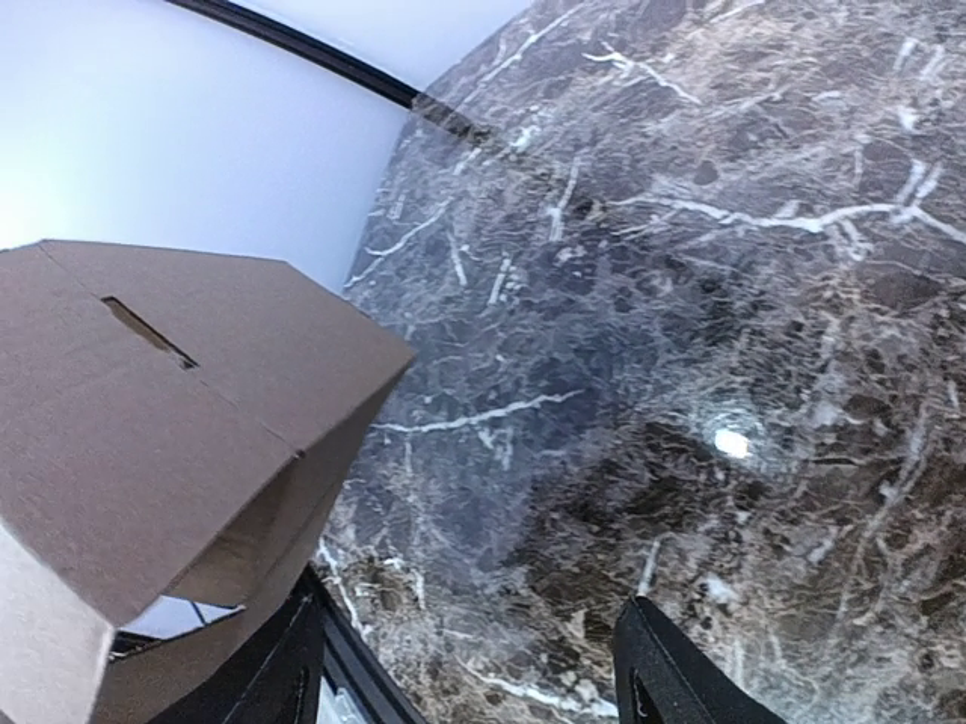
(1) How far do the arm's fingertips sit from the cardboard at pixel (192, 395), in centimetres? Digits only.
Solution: 7.3
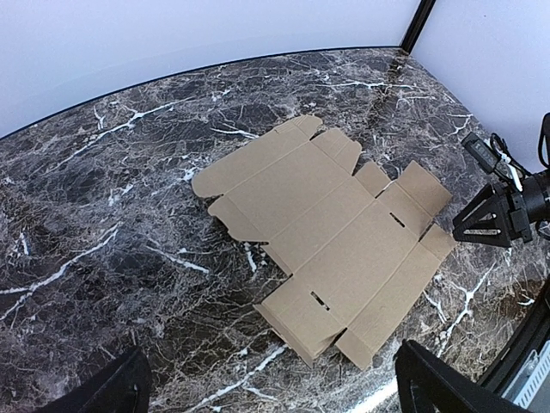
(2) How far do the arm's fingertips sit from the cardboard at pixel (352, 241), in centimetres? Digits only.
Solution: 31.0
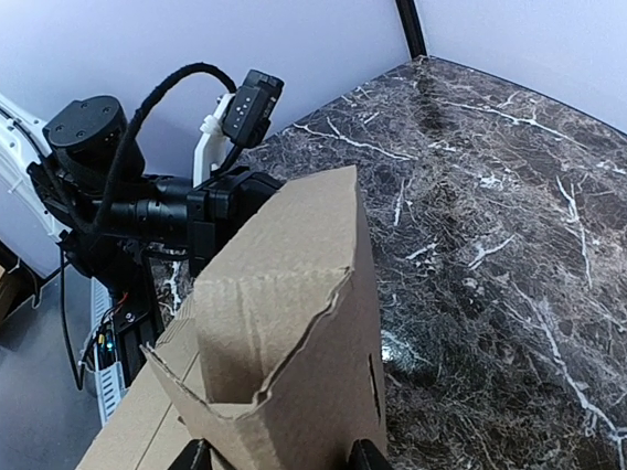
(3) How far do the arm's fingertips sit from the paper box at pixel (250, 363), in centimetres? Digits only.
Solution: 2.9
